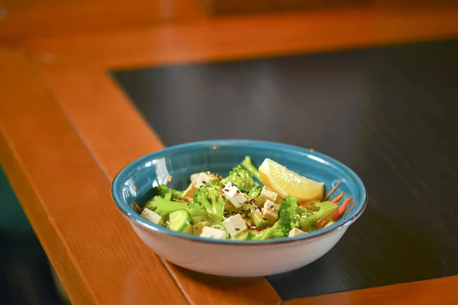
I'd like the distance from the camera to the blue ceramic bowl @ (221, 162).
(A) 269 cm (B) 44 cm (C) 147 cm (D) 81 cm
(D)
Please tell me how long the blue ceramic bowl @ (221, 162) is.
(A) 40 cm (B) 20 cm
(B)
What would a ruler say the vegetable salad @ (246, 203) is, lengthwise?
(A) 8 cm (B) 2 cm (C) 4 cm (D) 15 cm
(D)
